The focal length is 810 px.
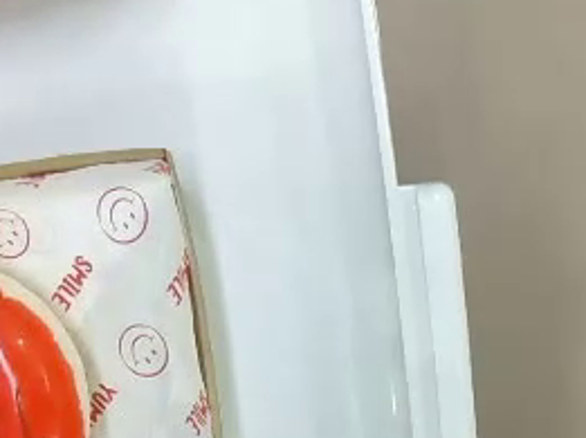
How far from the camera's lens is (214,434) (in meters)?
0.25

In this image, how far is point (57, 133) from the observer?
0.845ft

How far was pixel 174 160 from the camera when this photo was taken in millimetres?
252

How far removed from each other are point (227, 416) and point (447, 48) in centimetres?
13.6

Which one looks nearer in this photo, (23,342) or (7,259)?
(23,342)

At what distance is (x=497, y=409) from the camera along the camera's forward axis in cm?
25.5

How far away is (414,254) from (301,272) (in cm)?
3.8

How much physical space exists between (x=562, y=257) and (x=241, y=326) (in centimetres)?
10.4

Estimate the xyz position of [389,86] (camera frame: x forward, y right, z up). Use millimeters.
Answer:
(250, 30, 41)

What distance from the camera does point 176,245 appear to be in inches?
9.94

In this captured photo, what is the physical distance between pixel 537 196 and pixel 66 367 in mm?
156

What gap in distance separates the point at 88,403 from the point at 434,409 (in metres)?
0.11

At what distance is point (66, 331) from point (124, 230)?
4.1 cm

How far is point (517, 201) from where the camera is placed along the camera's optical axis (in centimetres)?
24.9

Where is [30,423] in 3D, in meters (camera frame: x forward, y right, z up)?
(0.234, -0.080, -0.061)

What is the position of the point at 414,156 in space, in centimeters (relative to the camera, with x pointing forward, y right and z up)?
(25.1, 3.7, 2.0)

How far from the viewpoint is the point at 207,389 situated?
252 mm

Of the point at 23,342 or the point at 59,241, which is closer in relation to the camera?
the point at 23,342

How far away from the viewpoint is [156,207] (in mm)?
252

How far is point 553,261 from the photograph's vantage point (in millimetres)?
249
